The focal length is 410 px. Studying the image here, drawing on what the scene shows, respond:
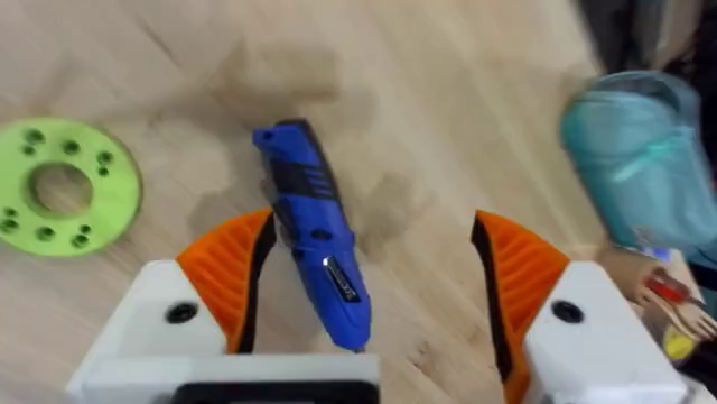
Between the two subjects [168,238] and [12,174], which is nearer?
[12,174]

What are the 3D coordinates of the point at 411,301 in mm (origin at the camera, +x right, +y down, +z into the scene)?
(48, 105, 408)

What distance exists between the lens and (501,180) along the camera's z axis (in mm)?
416

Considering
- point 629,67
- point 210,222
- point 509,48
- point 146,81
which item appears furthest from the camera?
point 629,67

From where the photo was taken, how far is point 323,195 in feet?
1.014

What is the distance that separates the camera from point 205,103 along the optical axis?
0.970ft

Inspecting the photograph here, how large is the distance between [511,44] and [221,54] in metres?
0.257

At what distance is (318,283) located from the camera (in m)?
0.324

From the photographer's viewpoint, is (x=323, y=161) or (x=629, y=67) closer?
(x=323, y=161)

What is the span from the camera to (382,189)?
36.7cm

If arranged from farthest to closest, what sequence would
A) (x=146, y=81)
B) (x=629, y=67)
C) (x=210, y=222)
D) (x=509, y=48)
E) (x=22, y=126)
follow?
(x=629, y=67), (x=509, y=48), (x=210, y=222), (x=146, y=81), (x=22, y=126)

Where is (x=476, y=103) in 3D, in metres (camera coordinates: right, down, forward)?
(0.106, -0.086, 0.383)

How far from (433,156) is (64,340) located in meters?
0.325

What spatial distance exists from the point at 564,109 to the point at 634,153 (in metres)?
0.079

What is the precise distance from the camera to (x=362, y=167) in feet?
1.166

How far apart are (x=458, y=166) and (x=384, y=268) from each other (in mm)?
120

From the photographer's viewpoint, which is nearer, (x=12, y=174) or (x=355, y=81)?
(x=12, y=174)

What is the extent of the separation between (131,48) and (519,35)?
0.322 meters

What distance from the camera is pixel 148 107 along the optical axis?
0.927 feet

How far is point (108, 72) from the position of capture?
268 mm

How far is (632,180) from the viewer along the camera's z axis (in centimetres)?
40.5

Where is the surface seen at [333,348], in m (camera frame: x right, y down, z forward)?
(-0.028, 0.143, 0.384)

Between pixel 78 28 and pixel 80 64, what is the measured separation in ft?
0.071
